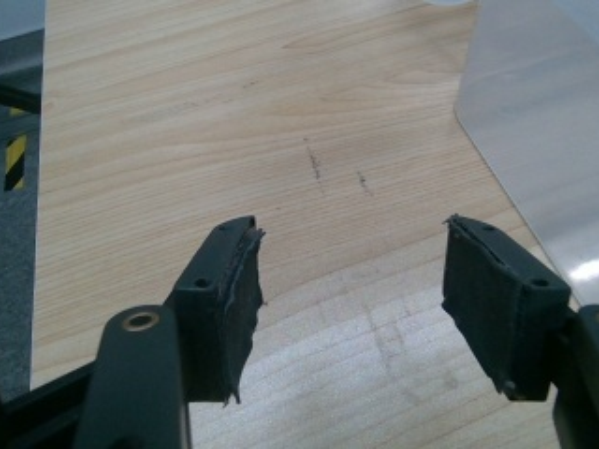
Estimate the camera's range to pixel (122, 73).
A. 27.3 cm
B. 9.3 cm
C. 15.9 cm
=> A. 27.3 cm
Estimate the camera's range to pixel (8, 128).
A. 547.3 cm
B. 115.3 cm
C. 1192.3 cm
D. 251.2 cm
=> B. 115.3 cm
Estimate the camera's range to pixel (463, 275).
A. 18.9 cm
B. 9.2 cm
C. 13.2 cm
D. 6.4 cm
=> B. 9.2 cm
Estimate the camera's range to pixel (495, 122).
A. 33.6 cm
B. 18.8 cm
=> B. 18.8 cm
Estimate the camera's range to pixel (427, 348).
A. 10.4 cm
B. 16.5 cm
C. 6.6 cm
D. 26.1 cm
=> B. 16.5 cm
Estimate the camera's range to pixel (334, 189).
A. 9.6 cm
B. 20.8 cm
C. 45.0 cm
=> B. 20.8 cm
